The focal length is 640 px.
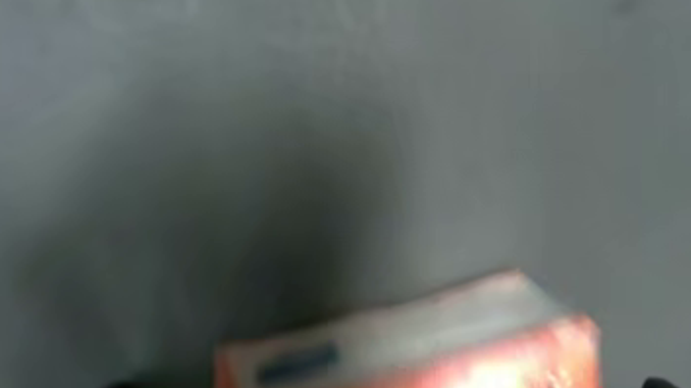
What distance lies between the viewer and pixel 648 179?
118 millimetres

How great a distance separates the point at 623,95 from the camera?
0.114 m

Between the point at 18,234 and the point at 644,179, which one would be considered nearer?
the point at 18,234

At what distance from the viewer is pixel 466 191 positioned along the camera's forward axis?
0.110 meters

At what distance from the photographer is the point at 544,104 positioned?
0.364 feet

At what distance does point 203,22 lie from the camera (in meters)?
0.095

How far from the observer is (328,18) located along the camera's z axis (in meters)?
0.100

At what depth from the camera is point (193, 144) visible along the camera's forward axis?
0.319 feet

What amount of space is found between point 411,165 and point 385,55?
0.73 inches

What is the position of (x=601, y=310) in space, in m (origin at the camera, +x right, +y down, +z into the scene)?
(0.049, 0.022, 0.119)

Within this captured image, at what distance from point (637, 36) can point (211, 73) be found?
7.6cm

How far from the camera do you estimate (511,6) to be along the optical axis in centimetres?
10.7

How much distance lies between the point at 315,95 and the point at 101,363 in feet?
0.170

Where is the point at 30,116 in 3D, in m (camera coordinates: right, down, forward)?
(-0.043, -0.011, 0.091)

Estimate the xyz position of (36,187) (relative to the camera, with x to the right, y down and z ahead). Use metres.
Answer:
(-0.043, -0.001, 0.093)

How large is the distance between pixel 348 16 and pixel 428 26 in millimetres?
14

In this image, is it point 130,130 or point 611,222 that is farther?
point 611,222

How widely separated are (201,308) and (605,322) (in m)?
0.075

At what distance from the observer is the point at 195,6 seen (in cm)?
9.5

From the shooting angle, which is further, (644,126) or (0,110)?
(644,126)

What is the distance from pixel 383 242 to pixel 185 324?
3.4cm
